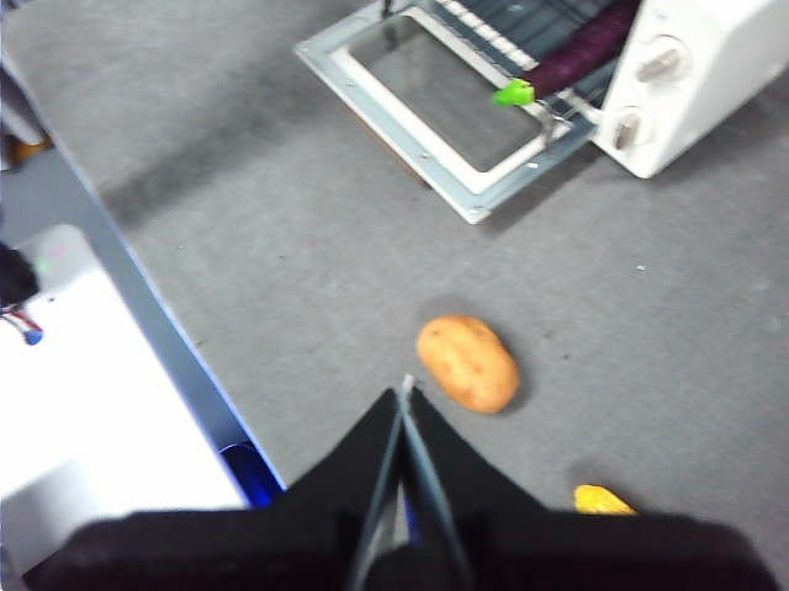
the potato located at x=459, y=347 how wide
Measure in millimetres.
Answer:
roughly 59 millimetres
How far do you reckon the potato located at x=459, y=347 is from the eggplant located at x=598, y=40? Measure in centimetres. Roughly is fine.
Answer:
Just about 29 centimetres.
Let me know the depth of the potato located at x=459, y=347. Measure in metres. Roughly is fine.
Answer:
Somewhere near 0.44 metres.
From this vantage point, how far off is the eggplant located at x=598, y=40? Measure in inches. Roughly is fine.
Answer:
About 19 inches.
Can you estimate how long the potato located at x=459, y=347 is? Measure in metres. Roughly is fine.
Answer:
Approximately 0.09 metres.
